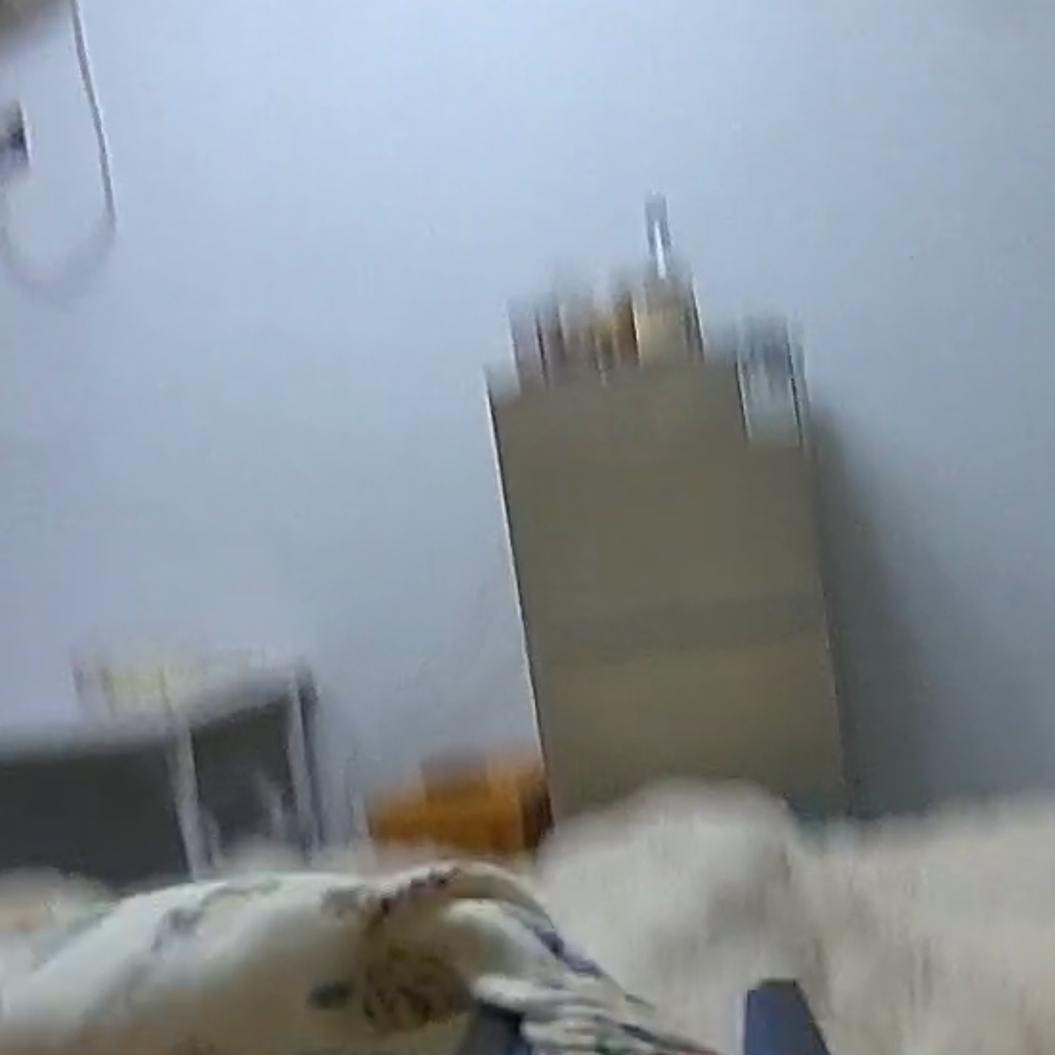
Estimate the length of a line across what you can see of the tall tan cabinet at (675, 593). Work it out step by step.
True span ≈ 37.0 cm
Edges: (522, 609), (821, 579)
Apparent span = √((821 − 522)² + (609 − 579)²) = 301 px
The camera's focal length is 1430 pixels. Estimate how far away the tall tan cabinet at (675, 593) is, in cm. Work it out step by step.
Distance from the camera = focal length × true span / apparent span = 1430 × 37.0 / 301 = 175.8 cm
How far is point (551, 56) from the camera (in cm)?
212.7
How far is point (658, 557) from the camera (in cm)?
174.2
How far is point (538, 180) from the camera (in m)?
2.152
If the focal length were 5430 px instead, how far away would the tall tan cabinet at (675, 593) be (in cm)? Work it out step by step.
Distance from the camera = focal length × true span / apparent span = 5430 × 37.0 / 301 = 667.5 cm
